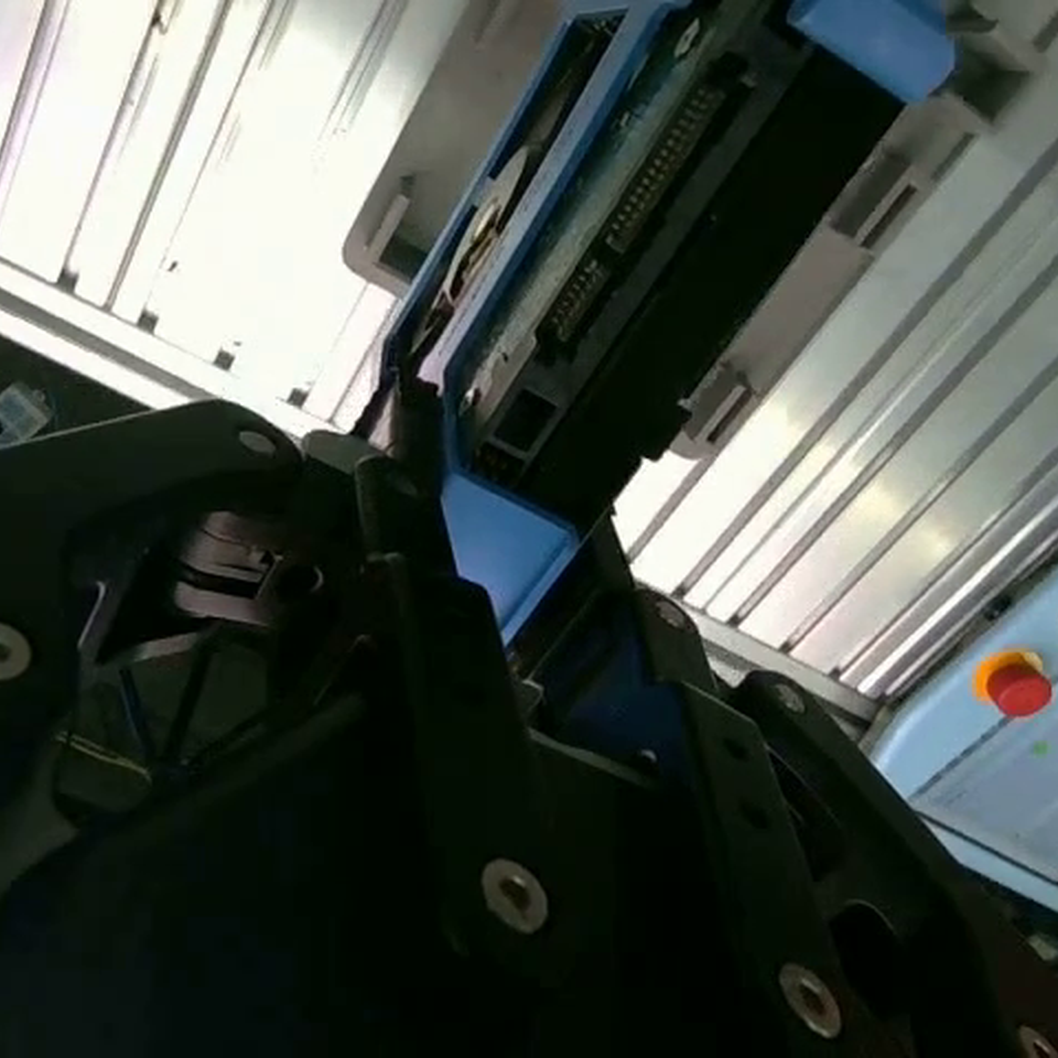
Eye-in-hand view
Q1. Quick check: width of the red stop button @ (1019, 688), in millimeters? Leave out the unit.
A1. 30

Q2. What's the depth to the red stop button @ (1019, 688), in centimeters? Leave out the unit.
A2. 46

